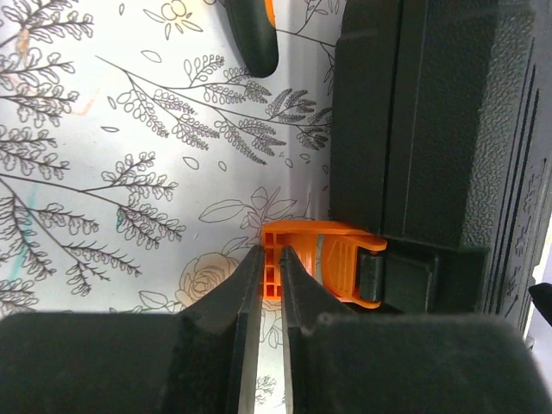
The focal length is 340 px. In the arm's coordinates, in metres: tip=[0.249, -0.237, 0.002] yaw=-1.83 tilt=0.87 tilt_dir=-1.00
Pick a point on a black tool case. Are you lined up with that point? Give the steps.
Black tool case: pixel (442, 129)
Where the gripper would land, going straight down: (263, 250)
Gap right in the picture ~ 0.023 m
Gap up in the picture ~ 0.055 m
Picture right, in the arm's axes = (cos(yaw), sin(yaw)) = (cos(-1.83), sin(-1.83)) = (-0.256, -0.967)
Picture up, in the arm's axes = (-sin(yaw), cos(yaw)) = (0.967, -0.256)
Move = gap right * picture right + gap up * picture up = 0.023 * (-0.256, -0.967) + 0.055 * (0.967, -0.256) = (0.047, -0.036) m
New position = tip + move = (0.249, -0.237) + (0.047, -0.036) = (0.296, -0.273) m
Length of the move = sqrt(0.047**2 + (-0.036)**2) = 0.059 m
Lined up (within 0.02 m)? 0.059 >= 0.02, so no
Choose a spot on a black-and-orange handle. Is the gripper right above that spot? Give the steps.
Black-and-orange handle: pixel (250, 16)
Where the gripper would land, going straight down: (263, 250)
Gap right in the picture ~ -0.012 m
Gap up in the picture ~ 0.091 m
Picture right, in the arm's axes = (cos(yaw), sin(yaw)) = (cos(-1.83), sin(-1.83)) = (-0.256, -0.967)
Picture up, in the arm's axes = (-sin(yaw), cos(yaw)) = (0.967, -0.256)
Move = gap right * picture right + gap up * picture up = -0.012 * (-0.256, -0.967) + 0.091 * (0.967, -0.256) = (0.091, -0.012) m
New position = tip + move = (0.249, -0.237) + (0.091, -0.012) = (0.340, -0.249) m
Length of the move = sqrt(0.091**2 + (-0.012)**2) = 0.092 m
Lined up (within 0.02 m)? 0.092 >= 0.02, so no
